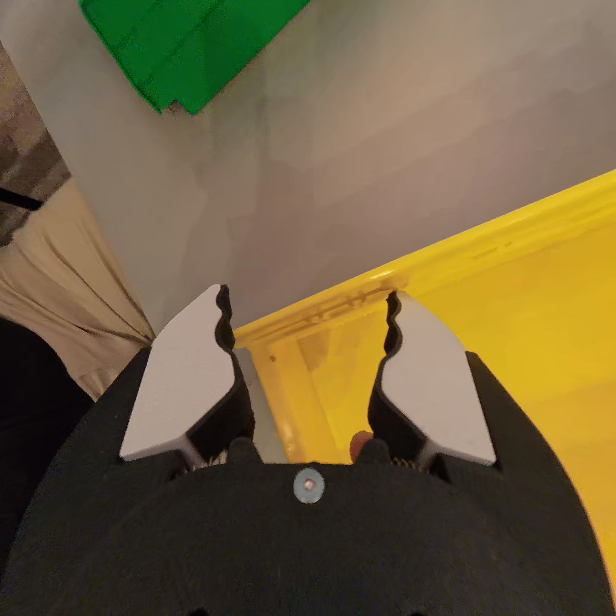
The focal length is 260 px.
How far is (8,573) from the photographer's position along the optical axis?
0.141 ft

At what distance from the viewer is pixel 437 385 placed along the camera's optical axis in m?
0.075

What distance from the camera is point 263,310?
224 millimetres

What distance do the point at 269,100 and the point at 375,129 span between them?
9.8 centimetres

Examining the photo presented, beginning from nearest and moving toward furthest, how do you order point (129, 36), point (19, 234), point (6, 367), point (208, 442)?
point (208, 442) → point (129, 36) → point (6, 367) → point (19, 234)

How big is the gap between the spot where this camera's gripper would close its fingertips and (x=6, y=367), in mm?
314

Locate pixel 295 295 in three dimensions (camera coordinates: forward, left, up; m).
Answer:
(0.218, 0.011, 0.011)

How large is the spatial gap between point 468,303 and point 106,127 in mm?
383

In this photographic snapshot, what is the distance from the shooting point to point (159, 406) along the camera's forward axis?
67 millimetres

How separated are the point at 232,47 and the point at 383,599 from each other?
12.41 inches

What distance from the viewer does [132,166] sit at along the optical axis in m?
0.261

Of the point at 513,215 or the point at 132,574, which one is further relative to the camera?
the point at 513,215

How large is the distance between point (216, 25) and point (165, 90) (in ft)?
0.199

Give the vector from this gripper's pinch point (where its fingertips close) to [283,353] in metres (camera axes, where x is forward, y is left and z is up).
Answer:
(0.041, 0.018, -0.042)

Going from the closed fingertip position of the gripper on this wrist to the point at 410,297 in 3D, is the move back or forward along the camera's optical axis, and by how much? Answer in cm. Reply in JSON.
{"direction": "back", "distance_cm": 2.8}

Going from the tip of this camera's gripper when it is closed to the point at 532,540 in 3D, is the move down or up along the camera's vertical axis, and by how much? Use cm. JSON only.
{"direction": "down", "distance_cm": 5.1}

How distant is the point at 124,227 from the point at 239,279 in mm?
140

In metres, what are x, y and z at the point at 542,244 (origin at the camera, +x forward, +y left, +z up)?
(0.159, -0.144, 0.039)

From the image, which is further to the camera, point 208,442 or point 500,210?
point 500,210

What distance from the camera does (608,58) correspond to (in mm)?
168

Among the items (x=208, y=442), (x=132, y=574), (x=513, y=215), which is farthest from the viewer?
(x=513, y=215)

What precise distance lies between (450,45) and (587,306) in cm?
20.8

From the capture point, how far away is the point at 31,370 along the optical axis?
10.24 inches

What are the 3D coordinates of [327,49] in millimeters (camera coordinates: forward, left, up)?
(214, -16, 213)

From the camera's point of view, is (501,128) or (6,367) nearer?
(501,128)

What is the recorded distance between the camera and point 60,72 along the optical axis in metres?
0.287

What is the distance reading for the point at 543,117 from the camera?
0.176m
